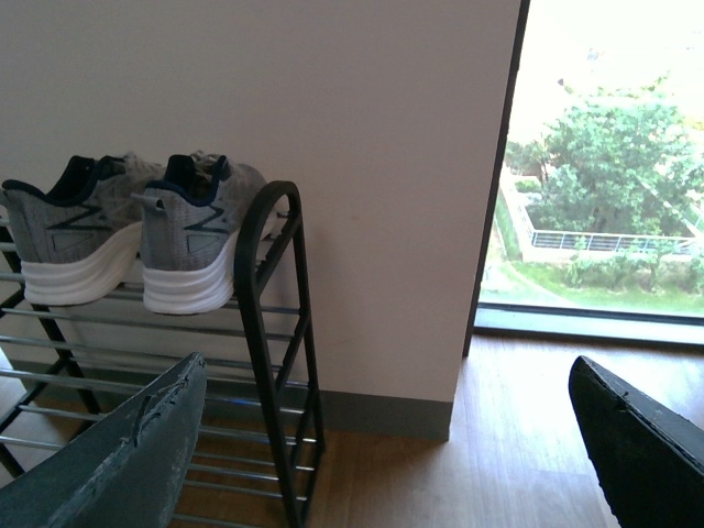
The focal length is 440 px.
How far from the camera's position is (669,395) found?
1.00 meters

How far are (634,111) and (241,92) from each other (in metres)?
0.81

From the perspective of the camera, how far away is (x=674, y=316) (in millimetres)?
1186

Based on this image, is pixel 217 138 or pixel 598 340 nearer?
pixel 217 138

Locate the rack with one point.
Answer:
[270, 320]

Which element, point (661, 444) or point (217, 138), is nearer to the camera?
point (661, 444)

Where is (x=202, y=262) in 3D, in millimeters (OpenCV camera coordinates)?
(-130, -6, 381)

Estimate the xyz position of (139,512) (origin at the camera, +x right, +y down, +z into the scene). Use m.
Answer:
(-0.036, 0.041, 0.074)

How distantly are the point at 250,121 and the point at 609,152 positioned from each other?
799 mm

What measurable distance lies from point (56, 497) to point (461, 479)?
871 mm

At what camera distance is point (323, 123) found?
52.8 centimetres

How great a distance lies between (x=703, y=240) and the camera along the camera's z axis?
3.441ft

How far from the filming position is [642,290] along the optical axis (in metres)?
1.15

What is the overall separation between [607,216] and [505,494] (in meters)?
0.68

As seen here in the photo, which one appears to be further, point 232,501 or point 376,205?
point 232,501

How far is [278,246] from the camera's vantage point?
45.5 cm

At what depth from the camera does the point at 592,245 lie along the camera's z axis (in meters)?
1.09

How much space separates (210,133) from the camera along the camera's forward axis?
1.801 ft
